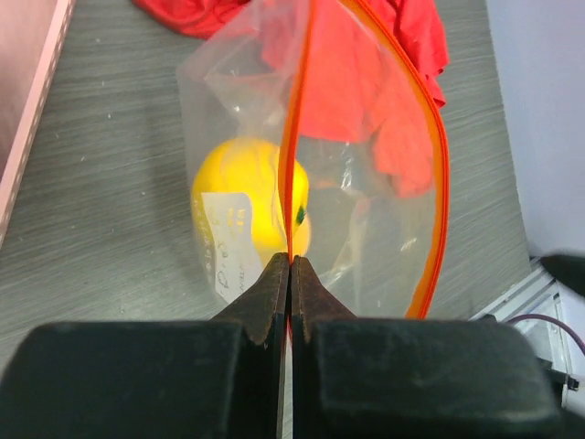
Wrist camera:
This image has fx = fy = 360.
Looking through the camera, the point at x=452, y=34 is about 20.6 in away.
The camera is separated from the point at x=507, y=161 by 23.5 in.
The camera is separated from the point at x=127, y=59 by 12.2 in.
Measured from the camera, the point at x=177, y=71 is 13.0 in away.
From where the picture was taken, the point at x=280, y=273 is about 4.7 in away.
